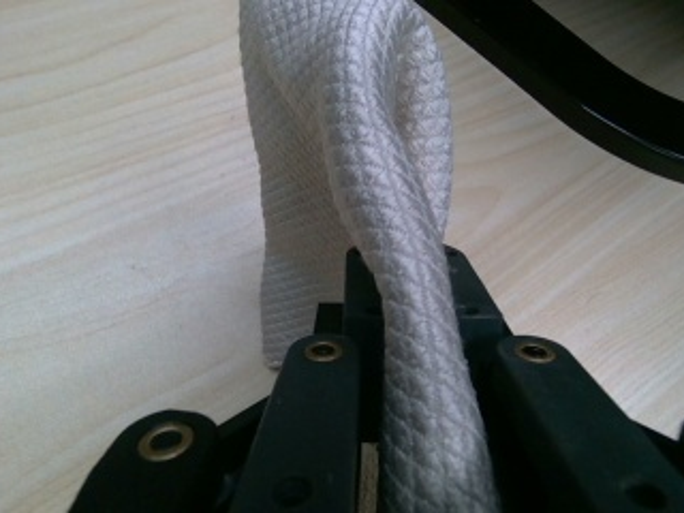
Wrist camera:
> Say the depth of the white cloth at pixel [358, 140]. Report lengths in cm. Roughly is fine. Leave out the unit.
8
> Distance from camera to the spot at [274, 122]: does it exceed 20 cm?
no
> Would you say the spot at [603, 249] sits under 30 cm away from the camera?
yes
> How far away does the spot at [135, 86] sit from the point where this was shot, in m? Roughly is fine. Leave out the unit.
0.19
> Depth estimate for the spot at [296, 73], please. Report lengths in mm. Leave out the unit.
89
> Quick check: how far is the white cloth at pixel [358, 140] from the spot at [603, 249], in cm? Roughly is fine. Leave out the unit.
16
